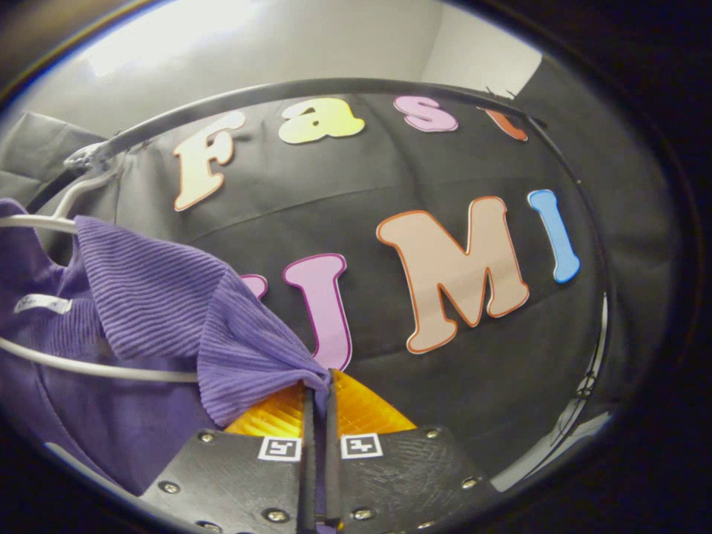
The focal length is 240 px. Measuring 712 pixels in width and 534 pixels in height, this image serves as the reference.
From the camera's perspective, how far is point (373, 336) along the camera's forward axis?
1.334 feet

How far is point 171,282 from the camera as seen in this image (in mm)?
112

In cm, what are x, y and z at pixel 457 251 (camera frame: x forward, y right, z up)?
(43.0, 20.0, 3.4)

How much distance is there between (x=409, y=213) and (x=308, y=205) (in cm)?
20.1

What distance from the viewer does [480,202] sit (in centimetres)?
46.9

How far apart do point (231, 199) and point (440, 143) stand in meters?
0.570

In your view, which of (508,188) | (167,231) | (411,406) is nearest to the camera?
(411,406)

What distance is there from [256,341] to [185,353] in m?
0.046

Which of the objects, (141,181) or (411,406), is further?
(141,181)

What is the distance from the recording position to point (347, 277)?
0.427 metres

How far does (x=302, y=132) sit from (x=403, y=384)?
710 millimetres

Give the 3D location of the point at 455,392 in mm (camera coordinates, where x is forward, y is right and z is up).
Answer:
(383, 211, -278)

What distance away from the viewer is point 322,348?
40.0cm

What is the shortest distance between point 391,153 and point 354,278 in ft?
1.168

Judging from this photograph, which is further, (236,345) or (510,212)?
(510,212)

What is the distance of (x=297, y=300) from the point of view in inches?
16.57

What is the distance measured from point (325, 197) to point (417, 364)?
0.412 metres

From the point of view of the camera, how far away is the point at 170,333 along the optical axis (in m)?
0.101

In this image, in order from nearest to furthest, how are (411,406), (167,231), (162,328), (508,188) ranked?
(162,328)
(411,406)
(167,231)
(508,188)

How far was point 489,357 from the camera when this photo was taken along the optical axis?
398 mm

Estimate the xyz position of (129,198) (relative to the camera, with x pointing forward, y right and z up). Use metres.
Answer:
(0.454, -0.696, 0.261)

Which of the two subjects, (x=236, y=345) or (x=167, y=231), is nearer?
(x=236, y=345)

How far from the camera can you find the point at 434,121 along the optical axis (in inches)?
22.83
